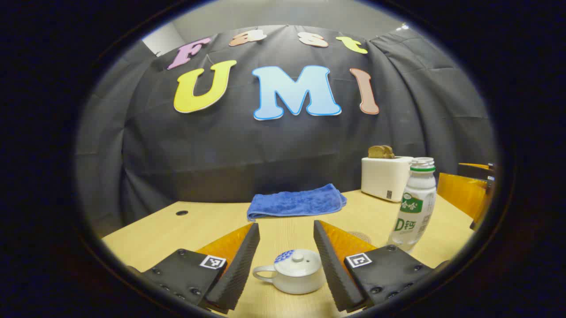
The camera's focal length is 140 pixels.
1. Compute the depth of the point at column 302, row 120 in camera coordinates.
21.9 inches from the camera.
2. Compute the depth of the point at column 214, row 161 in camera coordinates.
21.6 inches from the camera.
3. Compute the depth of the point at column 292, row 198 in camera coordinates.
20.2 inches from the camera.
